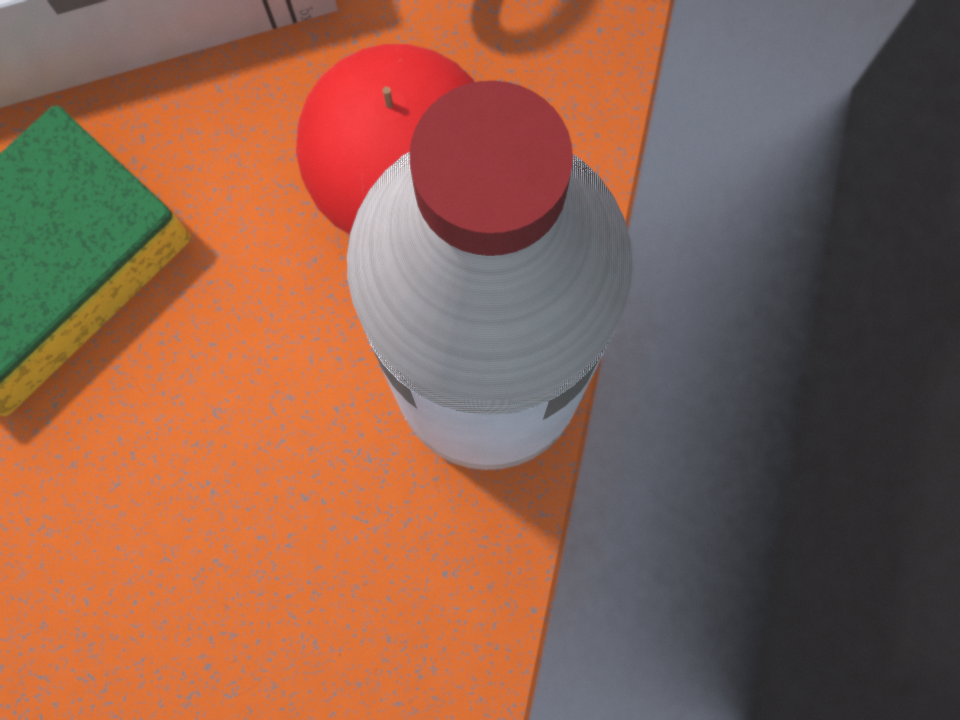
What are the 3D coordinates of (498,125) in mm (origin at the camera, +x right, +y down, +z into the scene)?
(3, -43, 189)

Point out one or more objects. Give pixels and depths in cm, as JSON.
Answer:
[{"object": "bottle", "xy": [489, 296], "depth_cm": 21.4}]

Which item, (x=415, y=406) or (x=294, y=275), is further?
(x=294, y=275)

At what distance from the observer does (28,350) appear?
35.7 cm

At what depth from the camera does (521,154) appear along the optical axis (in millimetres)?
188

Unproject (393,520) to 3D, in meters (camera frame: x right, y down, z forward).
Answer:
(-0.031, 0.058, 0.372)

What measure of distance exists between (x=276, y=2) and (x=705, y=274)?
102.4 centimetres

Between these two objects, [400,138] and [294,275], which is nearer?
[400,138]

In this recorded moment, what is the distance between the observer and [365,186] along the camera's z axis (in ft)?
1.113

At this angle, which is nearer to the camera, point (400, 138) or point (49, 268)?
point (400, 138)

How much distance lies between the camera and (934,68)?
107.7 centimetres

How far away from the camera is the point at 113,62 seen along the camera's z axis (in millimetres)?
402

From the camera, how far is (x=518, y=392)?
0.783 feet

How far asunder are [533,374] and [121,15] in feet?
0.787

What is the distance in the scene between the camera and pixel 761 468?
1294 mm

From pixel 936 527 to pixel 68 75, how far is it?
2.365 feet

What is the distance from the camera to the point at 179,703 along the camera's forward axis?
35.8 cm

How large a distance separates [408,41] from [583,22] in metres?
0.071
